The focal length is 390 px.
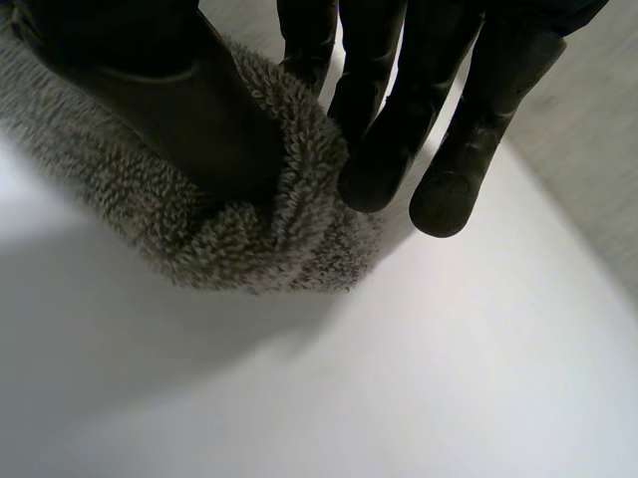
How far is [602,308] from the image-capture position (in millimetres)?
500

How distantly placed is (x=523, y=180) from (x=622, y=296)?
0.693 ft

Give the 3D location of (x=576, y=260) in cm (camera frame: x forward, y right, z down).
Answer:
(52.2, 35.0, 3.3)

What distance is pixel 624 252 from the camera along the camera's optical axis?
0.539 meters

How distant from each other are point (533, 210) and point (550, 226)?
33 mm

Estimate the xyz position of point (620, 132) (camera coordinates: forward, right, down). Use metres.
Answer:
(0.509, 0.399, -0.135)

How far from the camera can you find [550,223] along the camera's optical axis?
0.532 meters

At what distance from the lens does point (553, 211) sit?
0.554 meters

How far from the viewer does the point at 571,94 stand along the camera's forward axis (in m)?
0.530

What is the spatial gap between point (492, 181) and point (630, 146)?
18.8 centimetres

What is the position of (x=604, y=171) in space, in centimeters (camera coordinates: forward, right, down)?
(52.9, 39.4, -8.7)

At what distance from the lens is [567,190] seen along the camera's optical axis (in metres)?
0.561

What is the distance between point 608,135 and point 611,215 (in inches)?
4.28

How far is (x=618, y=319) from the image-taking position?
1.663ft

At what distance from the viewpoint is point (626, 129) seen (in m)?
0.505

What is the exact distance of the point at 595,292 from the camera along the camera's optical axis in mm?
508
